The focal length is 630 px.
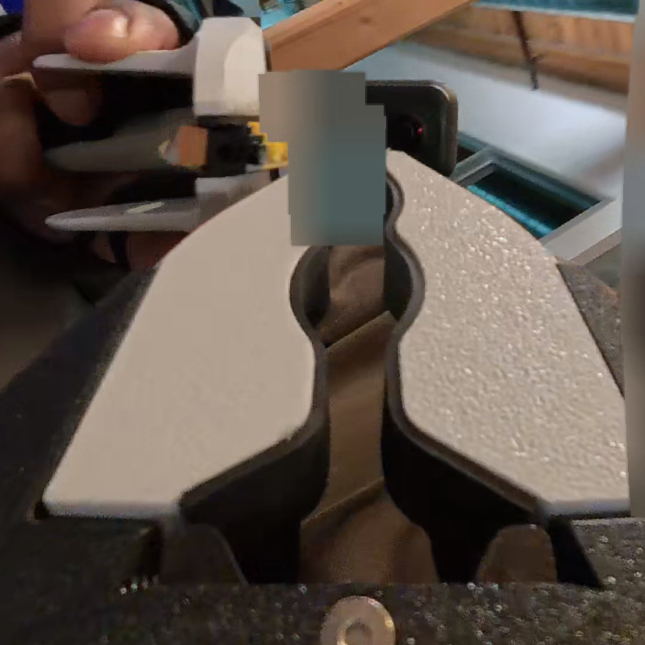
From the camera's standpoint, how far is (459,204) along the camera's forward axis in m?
0.106

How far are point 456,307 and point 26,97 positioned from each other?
169 millimetres

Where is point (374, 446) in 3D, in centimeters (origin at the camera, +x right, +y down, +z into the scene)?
(2.8, 5.9, 33.9)

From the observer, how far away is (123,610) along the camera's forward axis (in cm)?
5.8

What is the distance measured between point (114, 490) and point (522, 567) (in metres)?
0.041

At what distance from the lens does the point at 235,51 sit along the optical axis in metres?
0.140

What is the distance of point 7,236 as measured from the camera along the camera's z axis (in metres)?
0.275

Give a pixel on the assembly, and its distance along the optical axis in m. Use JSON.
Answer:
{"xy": [233, 150], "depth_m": 0.130}

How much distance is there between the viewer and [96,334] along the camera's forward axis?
0.287 ft

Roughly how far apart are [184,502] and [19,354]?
7.33 inches

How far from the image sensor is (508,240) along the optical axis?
9.7 centimetres

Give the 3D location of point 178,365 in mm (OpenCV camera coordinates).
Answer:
(-18, 4, 82)

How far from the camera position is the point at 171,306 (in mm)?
90

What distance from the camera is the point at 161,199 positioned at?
0.188m
